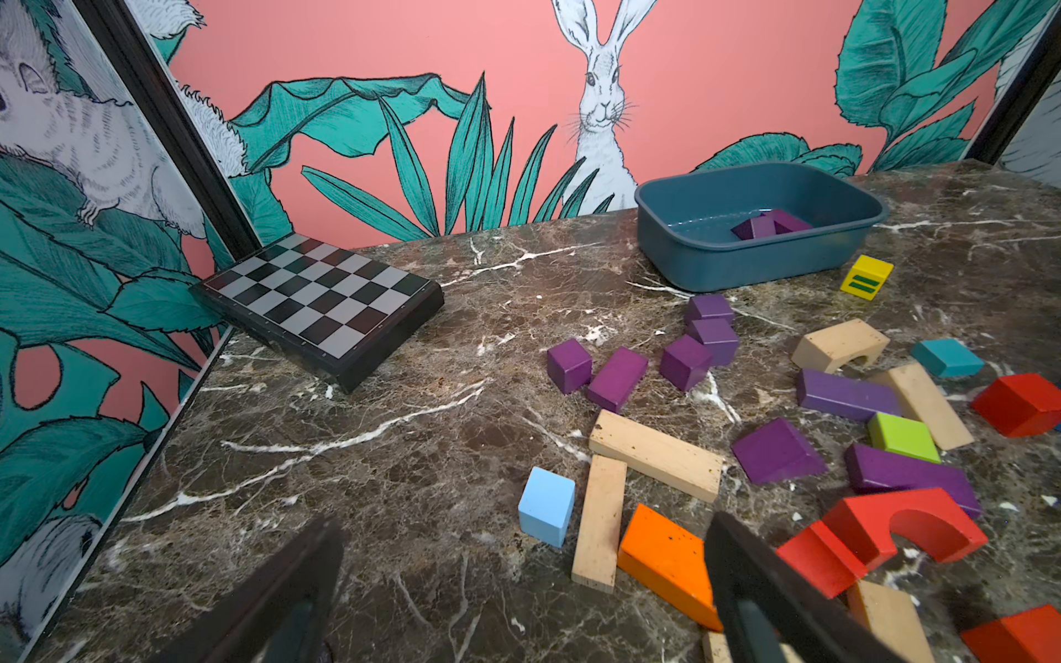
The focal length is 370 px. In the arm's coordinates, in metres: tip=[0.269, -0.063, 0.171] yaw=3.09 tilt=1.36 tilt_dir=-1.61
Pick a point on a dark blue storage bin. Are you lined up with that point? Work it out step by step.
Dark blue storage bin: pixel (746, 269)
Going straight down, the gripper lands: below the picture
Gap right in the picture: about 0.231 m
Gap up in the picture: about 0.295 m
Picture right, in the arm's axes = (cos(yaw), sin(yaw)) = (cos(3.09), sin(3.09)) = (-0.999, 0.052)
Picture up, in the arm's axes = (-sin(yaw), cos(yaw)) = (-0.052, -0.999)
Move = gap right * picture right + gap up * picture up = 0.231 * (-0.999, 0.052) + 0.295 * (-0.052, -0.999) = (-0.246, -0.283) m
New position = tip + move = (0.269, -0.063) + (-0.246, -0.283) = (0.023, -0.346) m
Distance to move = sqrt((-0.246)^2 + (-0.283)^2) = 0.375 m
Lined up (within 0.02 m)? 0.375 >= 0.02, so no
